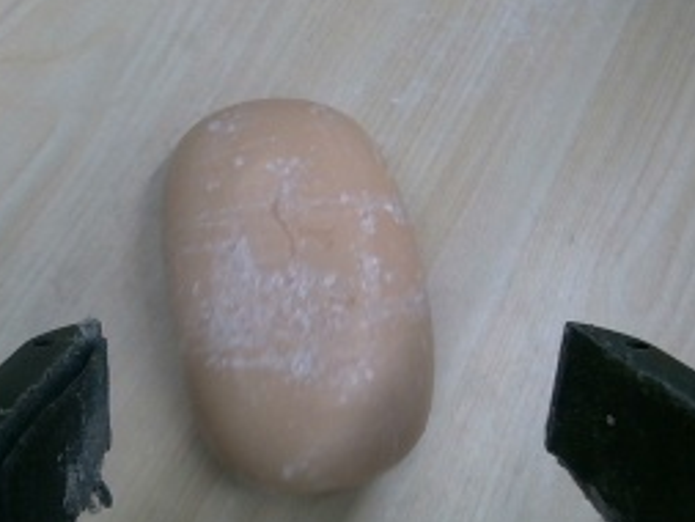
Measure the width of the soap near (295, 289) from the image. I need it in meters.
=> About 0.056 meters
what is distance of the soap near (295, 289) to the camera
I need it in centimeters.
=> About 12.7 centimeters
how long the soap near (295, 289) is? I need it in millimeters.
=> About 92 millimeters
